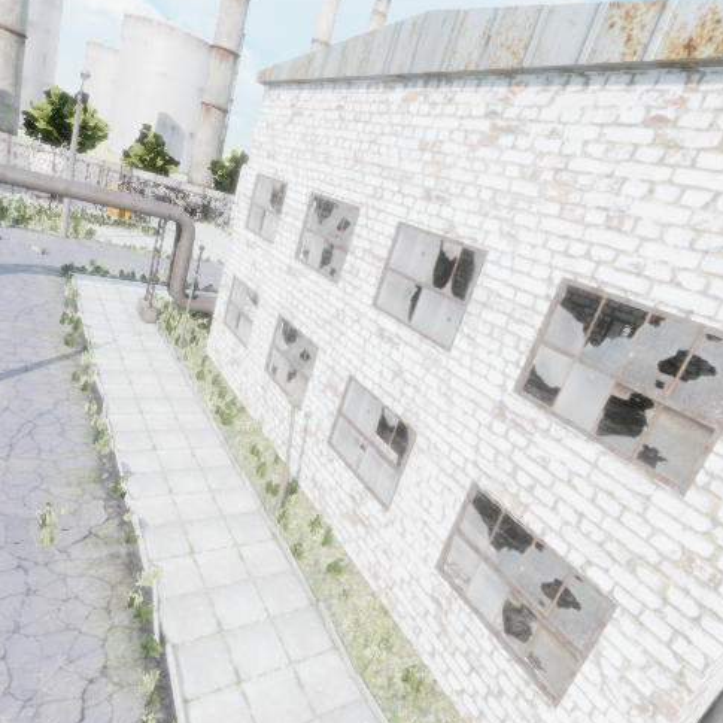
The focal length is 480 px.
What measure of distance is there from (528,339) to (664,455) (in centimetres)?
583

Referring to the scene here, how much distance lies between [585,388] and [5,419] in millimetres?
16739

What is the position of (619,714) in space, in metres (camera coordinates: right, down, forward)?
(3.56, 4.88, 6.89)

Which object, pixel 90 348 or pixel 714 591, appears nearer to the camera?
pixel 714 591

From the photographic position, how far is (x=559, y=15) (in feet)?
25.4

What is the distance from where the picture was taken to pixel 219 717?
25.0ft

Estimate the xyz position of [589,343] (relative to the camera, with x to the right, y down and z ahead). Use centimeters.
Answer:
(794, -66, 1694)

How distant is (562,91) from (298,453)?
1082 cm

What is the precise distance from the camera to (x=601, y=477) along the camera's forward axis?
23.7 feet

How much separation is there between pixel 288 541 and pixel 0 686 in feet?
19.3

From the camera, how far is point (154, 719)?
7272mm

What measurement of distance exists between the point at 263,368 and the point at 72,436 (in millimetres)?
5964

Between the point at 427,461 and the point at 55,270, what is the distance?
23892 millimetres

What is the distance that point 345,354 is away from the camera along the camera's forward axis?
12.5m

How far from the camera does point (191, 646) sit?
8.52 meters

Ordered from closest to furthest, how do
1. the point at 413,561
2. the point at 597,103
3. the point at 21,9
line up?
the point at 597,103
the point at 413,561
the point at 21,9

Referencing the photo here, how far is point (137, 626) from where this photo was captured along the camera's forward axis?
8.52m

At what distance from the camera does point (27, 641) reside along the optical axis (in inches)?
303

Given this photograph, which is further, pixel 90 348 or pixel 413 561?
pixel 90 348

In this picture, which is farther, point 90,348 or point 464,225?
point 90,348

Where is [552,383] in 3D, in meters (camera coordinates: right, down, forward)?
(5.72, 0.64, 14.60)

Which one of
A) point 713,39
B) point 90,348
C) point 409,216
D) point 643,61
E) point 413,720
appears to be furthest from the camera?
point 90,348

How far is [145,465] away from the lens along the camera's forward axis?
41.0 feet
